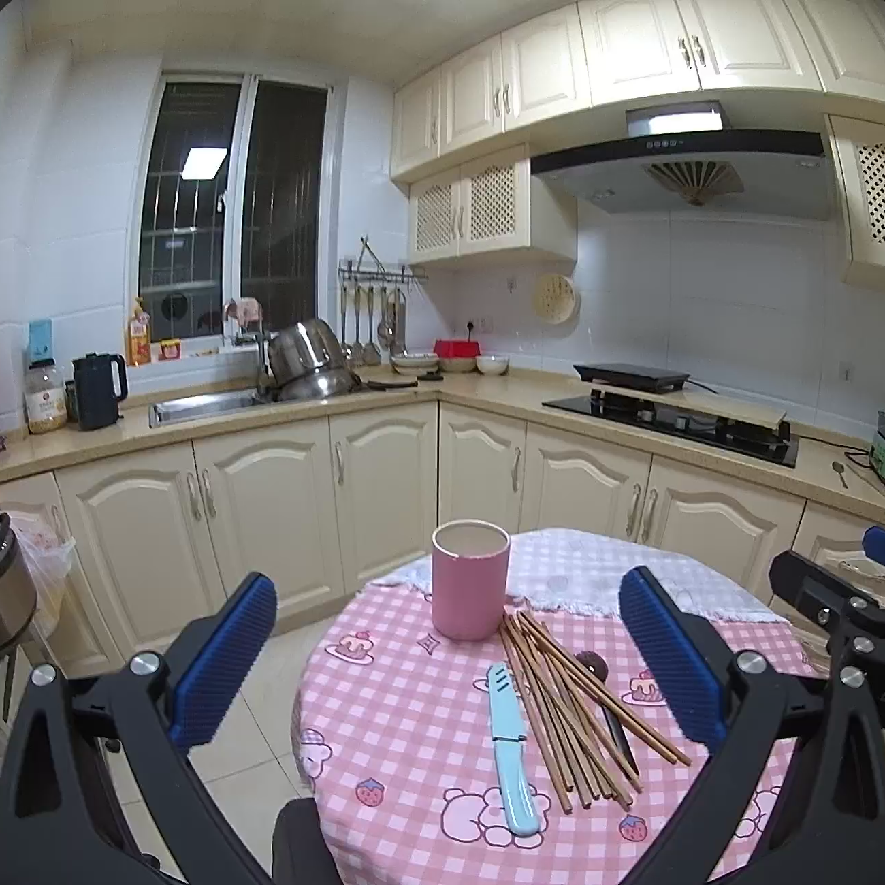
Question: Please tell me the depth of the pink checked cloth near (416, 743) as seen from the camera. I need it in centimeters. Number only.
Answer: 28.9

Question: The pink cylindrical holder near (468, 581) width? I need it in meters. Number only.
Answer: 0.076

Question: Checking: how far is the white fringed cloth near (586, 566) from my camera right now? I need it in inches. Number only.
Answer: 21.8

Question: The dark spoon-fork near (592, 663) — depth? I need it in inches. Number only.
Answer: 14.8

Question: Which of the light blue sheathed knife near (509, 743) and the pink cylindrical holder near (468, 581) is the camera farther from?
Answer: pink cylindrical holder

